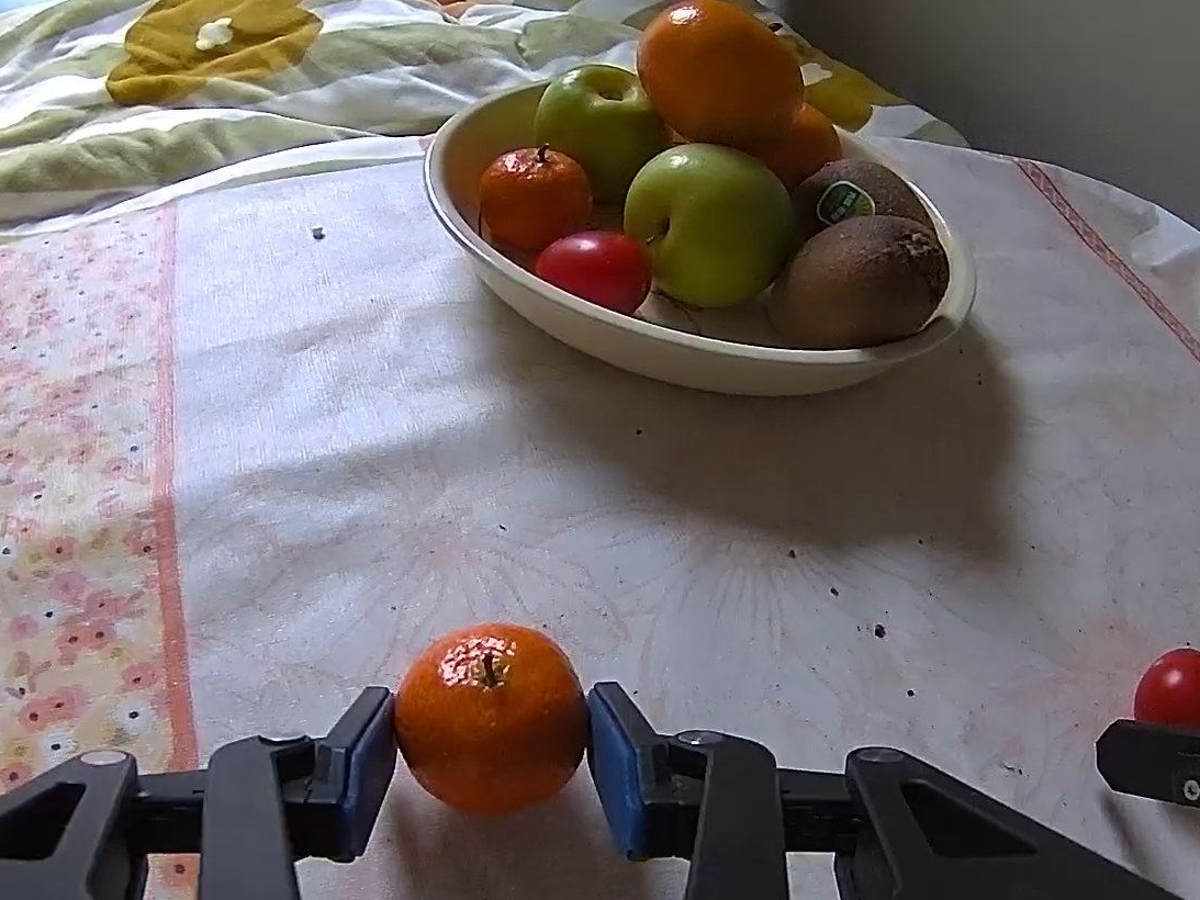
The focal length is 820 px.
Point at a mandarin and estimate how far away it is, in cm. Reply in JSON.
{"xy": [489, 716], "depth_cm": 13.3}
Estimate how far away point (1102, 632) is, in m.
0.192
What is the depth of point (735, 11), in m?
0.224
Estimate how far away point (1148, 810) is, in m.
0.157
